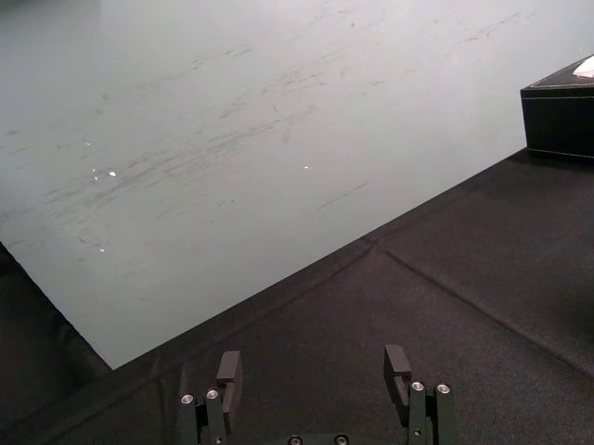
<question>Is it point x=84, y=123 or point x=112, y=352 that's closer to the camera?</question>
<answer>point x=84, y=123</answer>
<question>Camera-to-point x=39, y=260 range?</question>
<answer>Roughly 620 mm from the viewpoint.</answer>
<question>Could you work out the distance between point x=39, y=260 and point x=176, y=379?</question>
<answer>Straight line: 351 mm.</answer>
